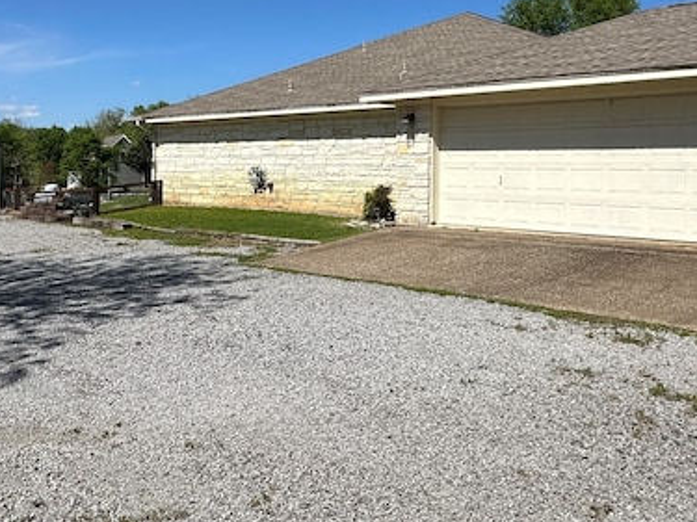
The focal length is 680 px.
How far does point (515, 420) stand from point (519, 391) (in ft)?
1.79

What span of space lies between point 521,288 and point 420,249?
2.89 m

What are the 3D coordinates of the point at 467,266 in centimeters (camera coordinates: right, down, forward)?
(164, 6, 953)

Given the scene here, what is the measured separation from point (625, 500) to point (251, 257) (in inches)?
325

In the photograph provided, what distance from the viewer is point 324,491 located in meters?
3.44

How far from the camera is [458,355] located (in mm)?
5637

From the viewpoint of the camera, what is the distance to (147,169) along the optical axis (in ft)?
130

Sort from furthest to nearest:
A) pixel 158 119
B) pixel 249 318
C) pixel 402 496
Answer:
1. pixel 158 119
2. pixel 249 318
3. pixel 402 496

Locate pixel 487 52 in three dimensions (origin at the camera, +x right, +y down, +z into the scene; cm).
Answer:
(328, -489, 1566)

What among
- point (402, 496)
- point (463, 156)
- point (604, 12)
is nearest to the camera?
point (402, 496)

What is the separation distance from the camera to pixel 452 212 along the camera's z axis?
1324 cm

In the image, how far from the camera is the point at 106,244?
1289 centimetres

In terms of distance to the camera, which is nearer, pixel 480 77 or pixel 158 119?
pixel 480 77

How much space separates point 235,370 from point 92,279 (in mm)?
4643

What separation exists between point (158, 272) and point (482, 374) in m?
5.80

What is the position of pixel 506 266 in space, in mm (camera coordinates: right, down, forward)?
(2161, 58, 9451)

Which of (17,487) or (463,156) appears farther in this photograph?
(463,156)

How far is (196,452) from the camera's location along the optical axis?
12.7ft

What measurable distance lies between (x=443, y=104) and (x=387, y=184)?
280 centimetres

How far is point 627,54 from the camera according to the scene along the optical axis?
1074cm

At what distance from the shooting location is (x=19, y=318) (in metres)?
6.93

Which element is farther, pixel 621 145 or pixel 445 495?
pixel 621 145

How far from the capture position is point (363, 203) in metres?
15.8
